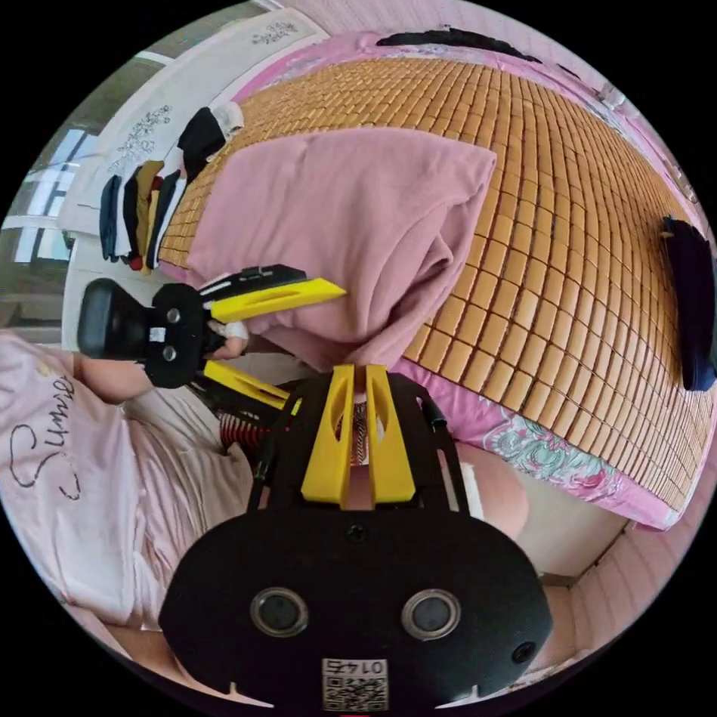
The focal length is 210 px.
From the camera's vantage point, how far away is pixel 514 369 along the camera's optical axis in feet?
0.579

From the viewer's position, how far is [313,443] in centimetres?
7.2

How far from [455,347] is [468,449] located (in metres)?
0.117

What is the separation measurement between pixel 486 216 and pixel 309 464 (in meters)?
0.280

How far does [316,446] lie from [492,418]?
19.8 cm

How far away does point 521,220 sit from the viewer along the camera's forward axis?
6.54 inches

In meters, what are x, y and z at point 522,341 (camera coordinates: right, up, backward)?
(0.163, 0.018, -0.173)

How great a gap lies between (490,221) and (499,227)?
12mm

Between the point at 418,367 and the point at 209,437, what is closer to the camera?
the point at 418,367

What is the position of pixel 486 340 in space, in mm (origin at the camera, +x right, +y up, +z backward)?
(126, 19, -186)

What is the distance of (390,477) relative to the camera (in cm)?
6.1

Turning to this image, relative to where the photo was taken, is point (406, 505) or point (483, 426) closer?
point (406, 505)

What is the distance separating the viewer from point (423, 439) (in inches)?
2.87

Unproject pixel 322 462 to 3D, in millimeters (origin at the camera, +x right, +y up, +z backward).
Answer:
(-12, -35, -66)

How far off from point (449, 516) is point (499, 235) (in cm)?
25.7

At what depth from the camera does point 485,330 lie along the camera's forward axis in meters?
0.187

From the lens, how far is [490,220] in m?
0.180

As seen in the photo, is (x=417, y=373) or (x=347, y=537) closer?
(x=347, y=537)

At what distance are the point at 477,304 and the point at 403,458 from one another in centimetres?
18.4

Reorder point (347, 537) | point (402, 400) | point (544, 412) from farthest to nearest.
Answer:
point (544, 412)
point (402, 400)
point (347, 537)

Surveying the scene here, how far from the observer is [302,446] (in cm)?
7.1

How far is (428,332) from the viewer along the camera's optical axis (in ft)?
0.682

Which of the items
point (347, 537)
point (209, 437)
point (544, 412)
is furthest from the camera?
point (209, 437)
